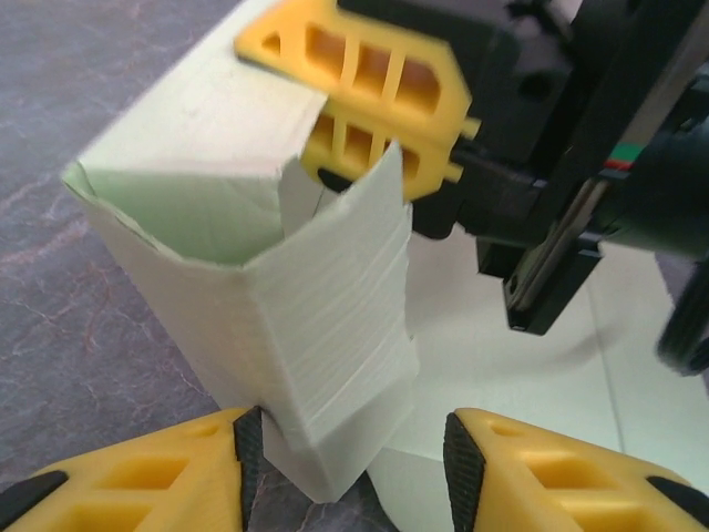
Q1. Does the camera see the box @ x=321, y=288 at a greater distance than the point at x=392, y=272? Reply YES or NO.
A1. NO.

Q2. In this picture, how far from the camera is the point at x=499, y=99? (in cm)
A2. ~8.6 cm.

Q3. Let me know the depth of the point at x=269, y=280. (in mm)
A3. ~67 mm.

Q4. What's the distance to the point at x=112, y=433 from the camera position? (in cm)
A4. ~14.6 cm.

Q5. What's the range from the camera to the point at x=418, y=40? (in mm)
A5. ~86 mm.

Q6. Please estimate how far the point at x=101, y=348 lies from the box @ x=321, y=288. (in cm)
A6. ~12.5 cm.

